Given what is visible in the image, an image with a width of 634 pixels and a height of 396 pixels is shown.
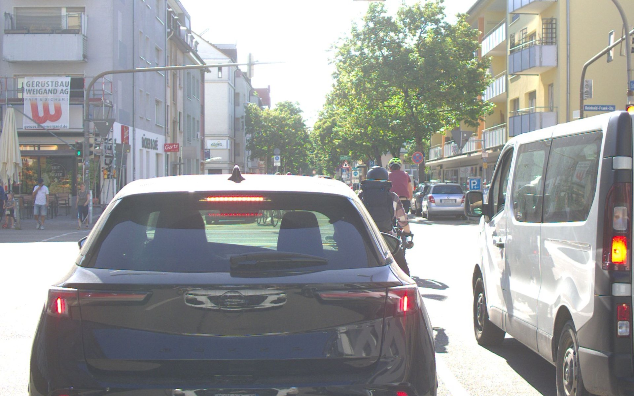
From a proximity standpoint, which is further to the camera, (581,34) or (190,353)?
(581,34)

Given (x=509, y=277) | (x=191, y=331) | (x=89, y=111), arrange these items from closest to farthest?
(x=191, y=331)
(x=509, y=277)
(x=89, y=111)

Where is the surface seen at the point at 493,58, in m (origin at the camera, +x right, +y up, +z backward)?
(9.08, 6.83, -57.46)

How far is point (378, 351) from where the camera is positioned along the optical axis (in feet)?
15.1

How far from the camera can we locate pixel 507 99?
66589 mm

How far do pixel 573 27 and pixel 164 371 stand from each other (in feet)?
146

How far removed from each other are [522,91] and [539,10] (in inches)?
345

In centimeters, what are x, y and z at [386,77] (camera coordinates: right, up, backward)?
(351, 573, -5569)

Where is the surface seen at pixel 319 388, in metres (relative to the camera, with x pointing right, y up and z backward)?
(0.02, -0.79, -4.60)

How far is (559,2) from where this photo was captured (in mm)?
48011

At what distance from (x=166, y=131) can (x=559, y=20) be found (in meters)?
21.4

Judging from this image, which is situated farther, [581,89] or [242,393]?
[581,89]

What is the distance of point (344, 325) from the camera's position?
4555mm

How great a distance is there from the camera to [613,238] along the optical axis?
6.30m

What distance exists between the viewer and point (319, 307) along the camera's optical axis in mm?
4544

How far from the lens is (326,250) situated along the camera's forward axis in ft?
15.8

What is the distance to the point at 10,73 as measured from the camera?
46.9 metres

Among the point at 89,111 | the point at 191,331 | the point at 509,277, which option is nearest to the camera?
the point at 191,331

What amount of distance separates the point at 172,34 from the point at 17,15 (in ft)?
53.5

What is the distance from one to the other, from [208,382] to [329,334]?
0.51 meters

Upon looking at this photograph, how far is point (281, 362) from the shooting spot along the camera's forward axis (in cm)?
439

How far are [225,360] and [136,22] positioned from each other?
46.7 metres

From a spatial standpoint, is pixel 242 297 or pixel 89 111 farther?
pixel 89 111
